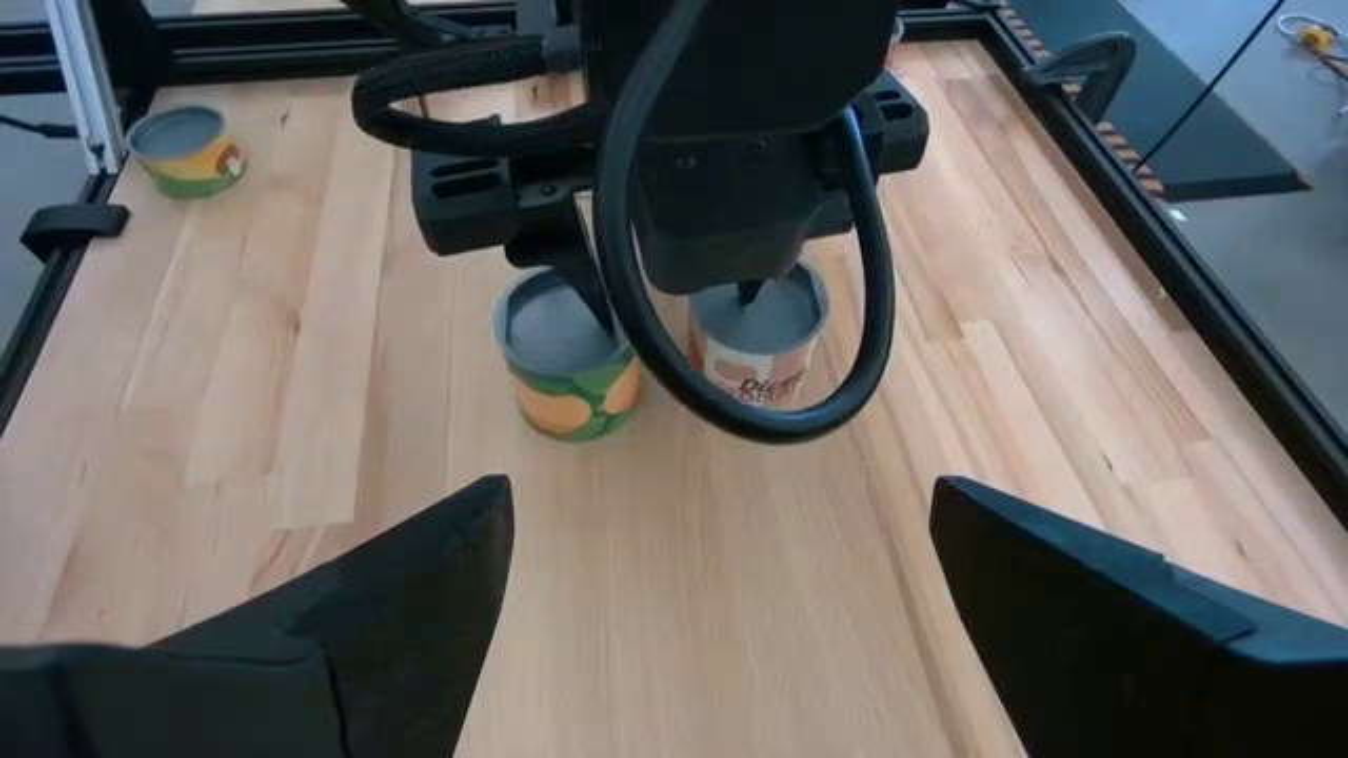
Prompt: Does the can @ (180, 144) stretch wider than 3 centimetres? Write 1 for yes and 0 for no.
Response: 1

Prompt: the depth at the can @ (180, 144)?
Response: 47 centimetres.

Prompt: Could you tell me how far apart the can @ (180, 144) and the grey lid @ (765, 327) really are?
Response: 44 centimetres.

